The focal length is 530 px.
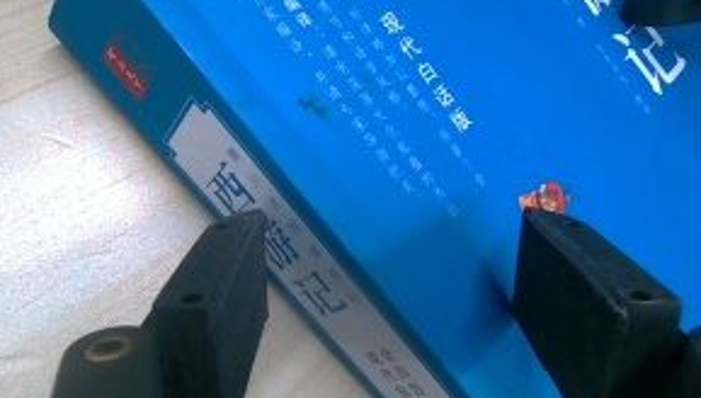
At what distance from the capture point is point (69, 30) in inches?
4.35

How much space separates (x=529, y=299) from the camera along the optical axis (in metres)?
0.091

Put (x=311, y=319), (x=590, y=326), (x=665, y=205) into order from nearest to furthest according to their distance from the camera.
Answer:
1. (x=590, y=326)
2. (x=311, y=319)
3. (x=665, y=205)

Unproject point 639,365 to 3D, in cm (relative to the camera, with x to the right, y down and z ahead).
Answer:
(3.8, 2.2, 6.8)

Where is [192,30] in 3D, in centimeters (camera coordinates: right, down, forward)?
(-2.9, -3.1, 9.7)

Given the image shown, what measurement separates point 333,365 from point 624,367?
2.64 inches

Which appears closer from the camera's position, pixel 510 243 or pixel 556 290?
pixel 556 290

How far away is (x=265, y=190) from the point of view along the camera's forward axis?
9.9 centimetres

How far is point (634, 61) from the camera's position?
0.556ft

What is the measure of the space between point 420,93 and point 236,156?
1.76 inches

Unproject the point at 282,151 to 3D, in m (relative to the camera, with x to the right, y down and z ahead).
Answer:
(-0.013, -0.009, 0.098)

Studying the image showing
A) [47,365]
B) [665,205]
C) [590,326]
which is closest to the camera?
[590,326]

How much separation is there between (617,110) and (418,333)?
101 mm

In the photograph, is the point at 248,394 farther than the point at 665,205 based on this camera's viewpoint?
No

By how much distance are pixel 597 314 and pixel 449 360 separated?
3.7cm

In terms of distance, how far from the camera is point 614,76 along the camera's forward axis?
16.1 centimetres

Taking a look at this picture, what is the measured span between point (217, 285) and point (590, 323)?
5.2cm

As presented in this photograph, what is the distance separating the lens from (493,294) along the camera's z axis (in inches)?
3.81

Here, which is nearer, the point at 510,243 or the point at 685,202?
the point at 510,243

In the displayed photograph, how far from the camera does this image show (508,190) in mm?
117

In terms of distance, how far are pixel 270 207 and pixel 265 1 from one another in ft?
0.139

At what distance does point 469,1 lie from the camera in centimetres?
13.8

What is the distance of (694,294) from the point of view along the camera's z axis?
5.53 inches
